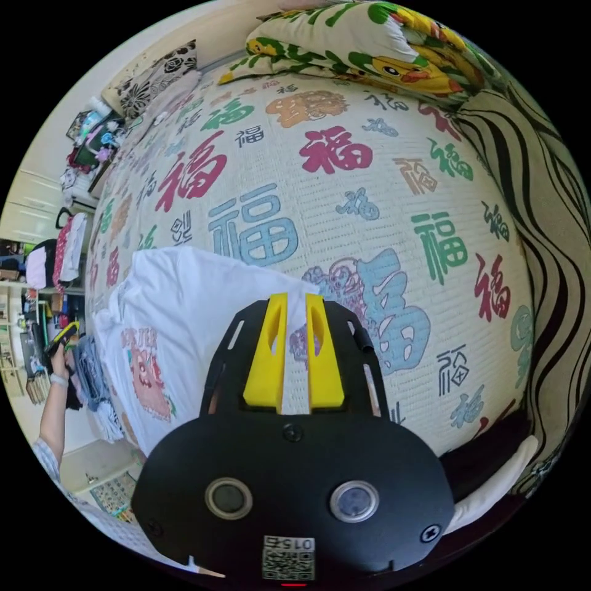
> whats closer to the camera the spot at pixel (170,248) or the spot at pixel (325,231)
[a] the spot at pixel (170,248) [b] the spot at pixel (325,231)
[b]
> From where this photo was taken, how far away is the spot at pixel (258,153)?
[a] 3.9in [b] 8.4in [c] 0.8in [d] 1.8in
[b]
> How long would a straight line from the spot at pixel (303,392) to the spot at pixel (170,248) be?
[a] 11.7in [b] 21.8in [c] 6.3in [d] 40.7in
[a]
> how far is the spot at pixel (184,402) from the spot at pixel (295,211) in real life
[a] 13.7in [b] 6.7in
[a]
